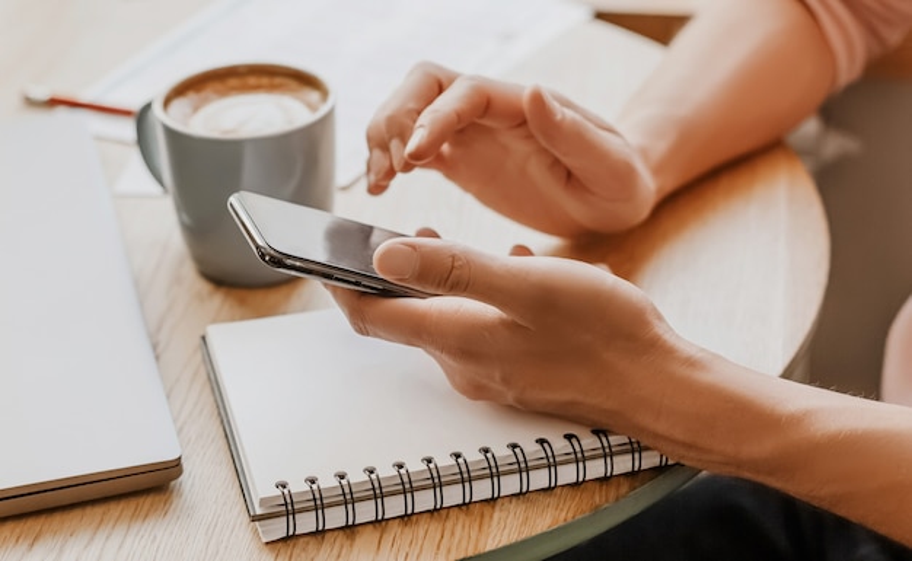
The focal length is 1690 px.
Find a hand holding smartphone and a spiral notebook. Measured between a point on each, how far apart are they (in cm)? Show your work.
Hand holding smartphone: pixel (315, 244), depth ≈ 71.4 cm
Spiral notebook: pixel (378, 430), depth ≈ 71.2 cm
Gap across the image ≈ 8.3 cm
Depth gap = 71.4 - 71.2 = 0.2 cm
Total distance = sqrt(gap across the image^2 + depth gap^2) = sqrt(8.3^2 + 0.2^2) = 8.3 cm
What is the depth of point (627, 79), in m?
0.993
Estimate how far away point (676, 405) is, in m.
0.720
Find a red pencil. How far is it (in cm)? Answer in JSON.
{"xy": [72, 102], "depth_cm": 93.8}
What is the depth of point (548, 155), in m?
0.827
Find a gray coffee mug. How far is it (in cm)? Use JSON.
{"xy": [238, 166], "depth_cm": 77.8}
